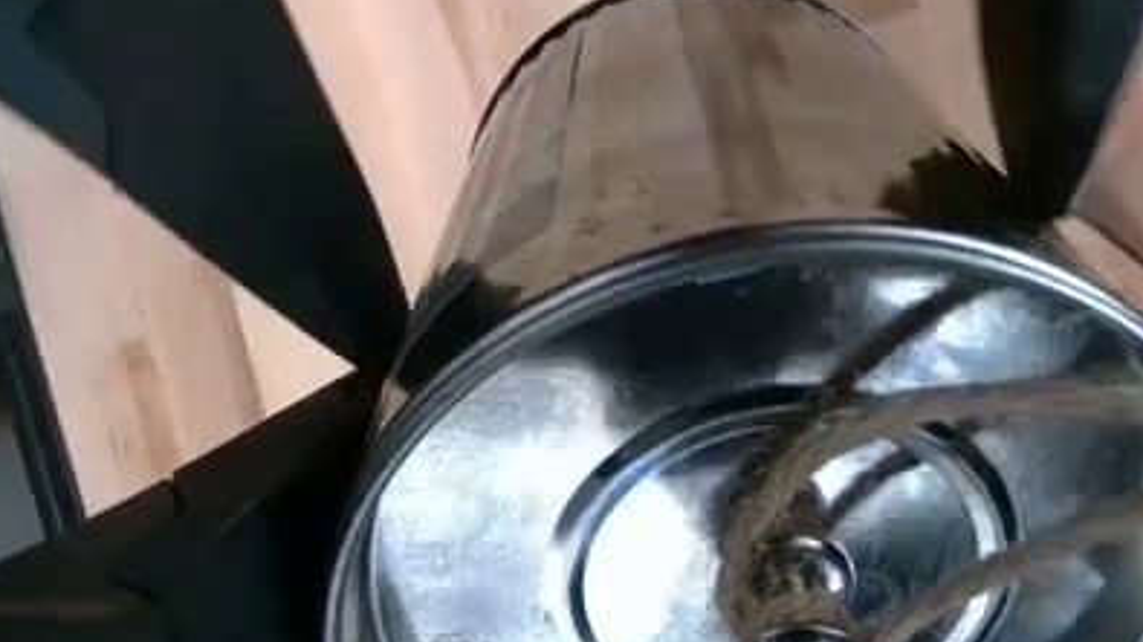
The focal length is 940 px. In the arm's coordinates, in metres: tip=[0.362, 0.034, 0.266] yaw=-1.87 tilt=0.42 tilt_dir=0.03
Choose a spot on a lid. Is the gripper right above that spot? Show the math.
Lid: at (528, 623)
Spot straight below the gripper: (766, 390)
Offset right in the image ≈ -0.019 m
Offset up in the image ≈ -0.017 m
Image right, in the arm's axes = (cos(yaw), sin(yaw)) = (cos(-1.87), sin(-1.87)) = (-0.295, -0.956)
Image up, in the arm's axes = (-sin(yaw), cos(yaw)) = (0.956, -0.295)
Move = offset right * image right + offset up * image up = -0.019 * (-0.295, -0.956) + (-0.017) * (0.956, -0.295) = (-0.011, 0.023) m
New position = tip + move = (0.362, 0.034) + (-0.011, 0.023) = (0.351, 0.057) m
Distance to move = sqrt((-0.011)^2 + 0.023^2) = 0.025 m
Lined up (within 0.02 m)? 0.025 >= 0.02, so no
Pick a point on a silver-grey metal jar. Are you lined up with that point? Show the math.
Silver-grey metal jar: at (727, 198)
Spot straight below the gripper: (766, 390)
Offset right in the image ≈ -0.001 m
Offset up in the image ≈ 0.020 m
Image right, in the arm's axes = (cos(yaw), sin(yaw)) = (cos(-1.87), sin(-1.87)) = (-0.295, -0.956)
Image up, in the arm's axes = (-sin(yaw), cos(yaw)) = (0.956, -0.295)
Move = offset right * image right + offset up * image up = -0.001 * (-0.295, -0.956) + 0.020 * (0.956, -0.295) = (0.019, -0.005) m
New position = tip + move = (0.362, 0.034) + (0.019, -0.005) = (0.381, 0.029) m
Distance to move = sqrt(0.019^2 + (-0.005)^2) = 0.01965 m
Lined up (within 0.02 m)? 0.01965 < 0.02, so yes
